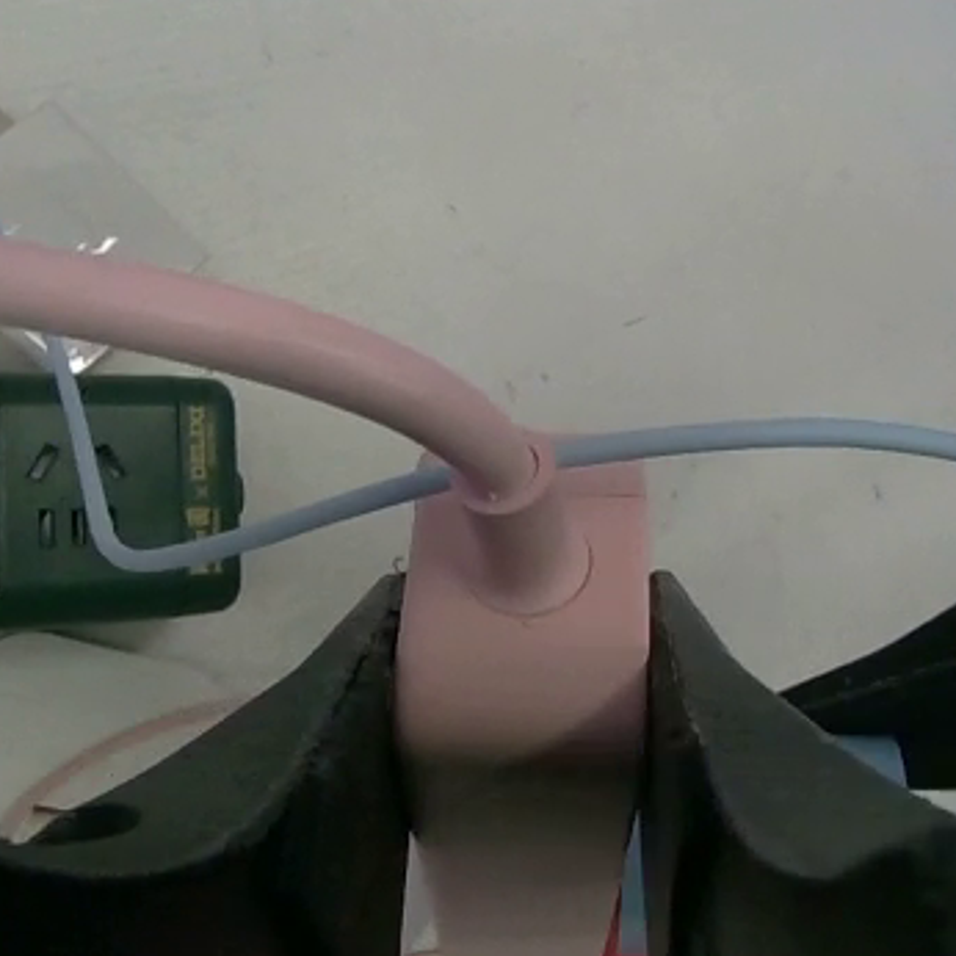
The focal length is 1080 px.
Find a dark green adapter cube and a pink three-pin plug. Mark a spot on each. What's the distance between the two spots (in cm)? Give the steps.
Dark green adapter cube: pixel (34, 567), depth ≈ 22.7 cm
Pink three-pin plug: pixel (526, 623), depth ≈ 11.4 cm
Gap across the image ≈ 11.2 cm
Depth gap = 22.7 - 11.4 = 11.3 cm
Straight-line distance = √(gap across the image² + depth gap²) = √(11.2² + 11.3²) = 15.9 cm
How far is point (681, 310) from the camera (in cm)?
42.2
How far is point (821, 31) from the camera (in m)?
0.502
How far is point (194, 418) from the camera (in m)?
0.252
